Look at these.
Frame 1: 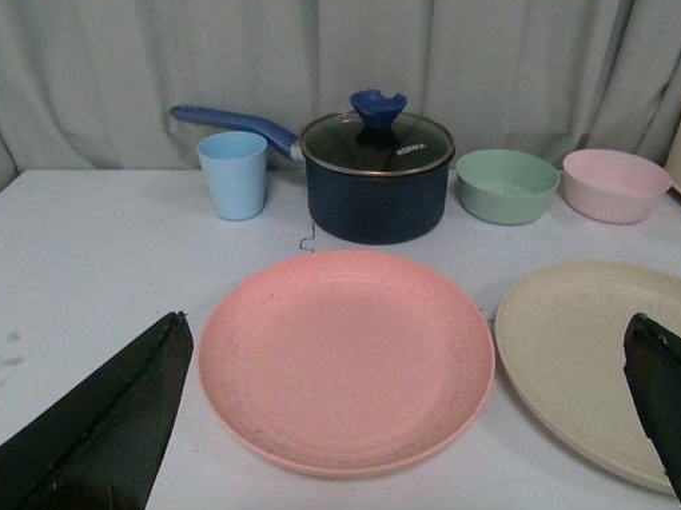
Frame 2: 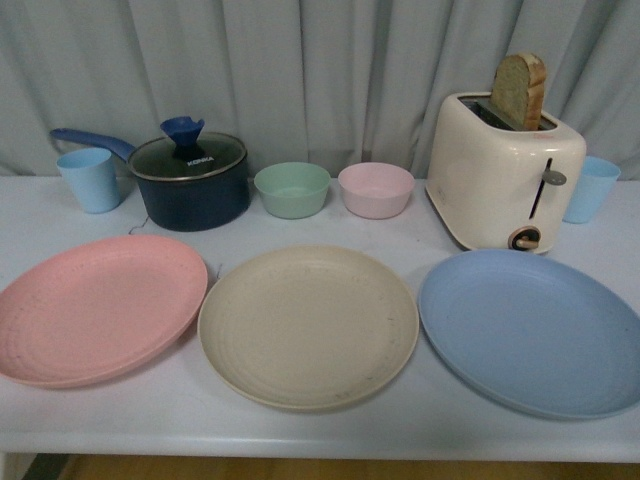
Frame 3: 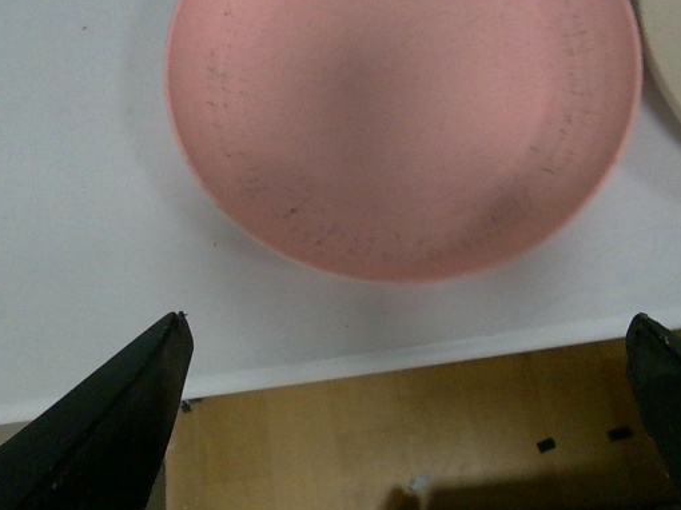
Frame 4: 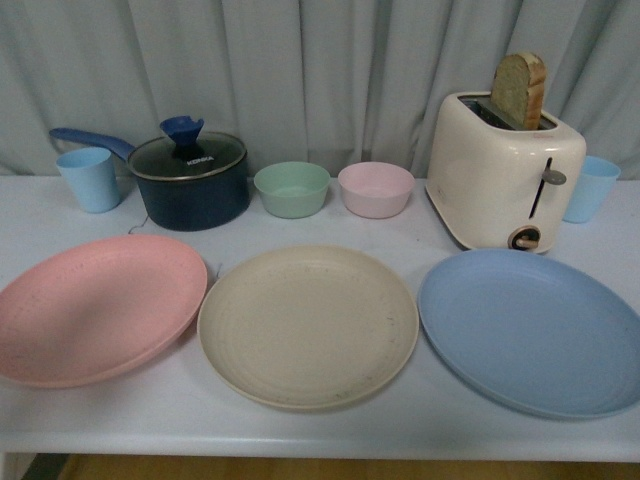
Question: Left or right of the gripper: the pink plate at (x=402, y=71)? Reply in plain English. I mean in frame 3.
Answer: Aligning the TCP with the pink plate at (x=402, y=71) requires a shift to the right.

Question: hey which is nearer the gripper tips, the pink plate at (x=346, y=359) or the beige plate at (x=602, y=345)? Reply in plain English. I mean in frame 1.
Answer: The fingertips lie closer to one of the pink plate at (x=346, y=359) and the beige plate at (x=602, y=345): the pink plate.

